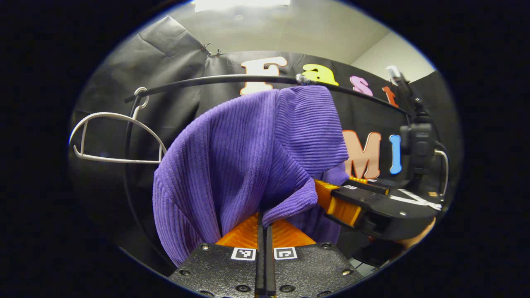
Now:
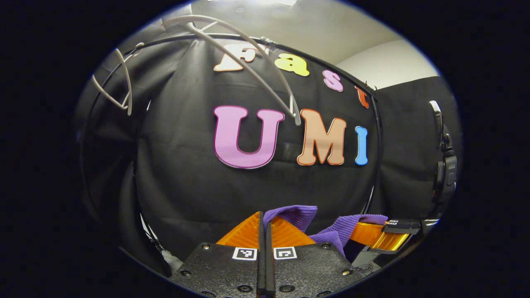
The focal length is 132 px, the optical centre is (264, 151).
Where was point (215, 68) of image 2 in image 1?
[241, 92]
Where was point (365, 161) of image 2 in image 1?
[399, 169]
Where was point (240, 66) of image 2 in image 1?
[267, 87]
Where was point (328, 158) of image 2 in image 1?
[364, 175]
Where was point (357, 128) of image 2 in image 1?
[391, 137]
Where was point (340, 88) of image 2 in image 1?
[370, 95]
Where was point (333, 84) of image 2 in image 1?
[363, 92]
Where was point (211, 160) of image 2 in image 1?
hidden
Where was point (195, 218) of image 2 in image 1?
hidden
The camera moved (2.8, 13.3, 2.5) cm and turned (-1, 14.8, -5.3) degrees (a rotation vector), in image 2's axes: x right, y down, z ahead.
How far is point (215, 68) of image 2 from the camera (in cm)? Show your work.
In image 1: (241, 92)
Lens distortion: too large to triangulate
Depth ≈ 54.0 cm
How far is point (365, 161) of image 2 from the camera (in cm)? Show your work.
In image 1: (399, 169)
Lens distortion: too large to triangulate
Depth ≈ 70.3 cm
